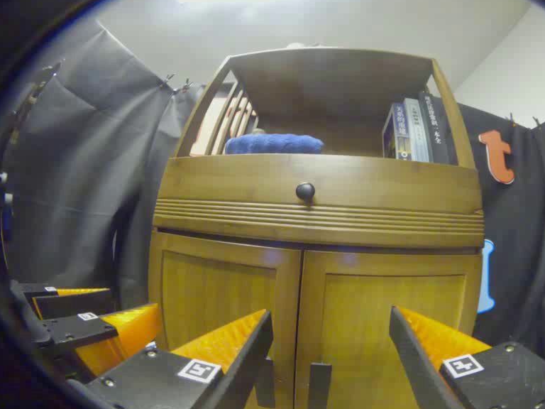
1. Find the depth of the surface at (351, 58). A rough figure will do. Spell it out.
forty-nine centimetres
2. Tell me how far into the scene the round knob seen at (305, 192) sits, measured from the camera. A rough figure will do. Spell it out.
thirty centimetres
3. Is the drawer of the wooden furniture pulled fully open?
No, the drawer is closed.
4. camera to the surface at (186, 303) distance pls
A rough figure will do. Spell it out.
thirty centimetres
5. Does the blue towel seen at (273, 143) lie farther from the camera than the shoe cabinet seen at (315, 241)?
yes
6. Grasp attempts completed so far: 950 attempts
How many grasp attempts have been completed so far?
A total of 950 grasp attempts have been completed so far.
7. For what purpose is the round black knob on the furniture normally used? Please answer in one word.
Opening
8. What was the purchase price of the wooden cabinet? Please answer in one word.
Unknown
